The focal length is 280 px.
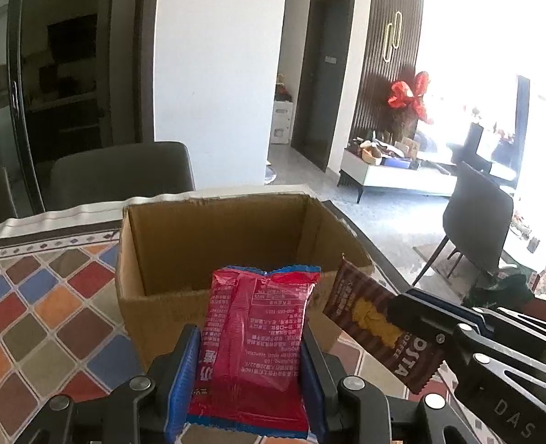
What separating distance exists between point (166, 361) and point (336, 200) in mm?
2452

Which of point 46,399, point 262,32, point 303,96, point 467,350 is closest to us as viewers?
point 467,350

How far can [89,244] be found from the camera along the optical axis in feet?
1.464

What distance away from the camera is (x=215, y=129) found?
4.402 feet

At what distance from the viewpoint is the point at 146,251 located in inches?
12.60

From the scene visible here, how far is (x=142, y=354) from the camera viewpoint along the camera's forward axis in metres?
0.213

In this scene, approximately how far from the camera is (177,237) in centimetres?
32.6

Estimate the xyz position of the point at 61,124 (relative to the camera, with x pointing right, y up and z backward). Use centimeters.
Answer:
(-227.6, 119.3, -232.9)

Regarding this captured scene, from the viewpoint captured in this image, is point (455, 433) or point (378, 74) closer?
point (455, 433)

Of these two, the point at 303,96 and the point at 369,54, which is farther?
the point at 303,96

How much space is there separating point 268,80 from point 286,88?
251.0cm

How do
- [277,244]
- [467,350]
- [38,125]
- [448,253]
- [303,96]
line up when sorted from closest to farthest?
[467,350] → [277,244] → [448,253] → [38,125] → [303,96]

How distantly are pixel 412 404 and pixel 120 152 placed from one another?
28.19 inches

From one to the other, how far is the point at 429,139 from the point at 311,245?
10.303ft

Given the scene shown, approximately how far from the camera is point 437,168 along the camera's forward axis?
2751 millimetres

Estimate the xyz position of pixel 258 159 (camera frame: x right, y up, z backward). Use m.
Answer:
(-0.076, 0.346, -1.532)

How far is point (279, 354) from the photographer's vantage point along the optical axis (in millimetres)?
100

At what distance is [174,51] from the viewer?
3.439 feet

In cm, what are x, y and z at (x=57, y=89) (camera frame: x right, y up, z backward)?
(-238.5, 165.4, -225.1)

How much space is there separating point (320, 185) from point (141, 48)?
2.033 metres

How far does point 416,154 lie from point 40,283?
2.945m

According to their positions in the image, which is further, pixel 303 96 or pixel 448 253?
pixel 303 96

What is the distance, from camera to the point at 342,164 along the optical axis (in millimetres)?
2604
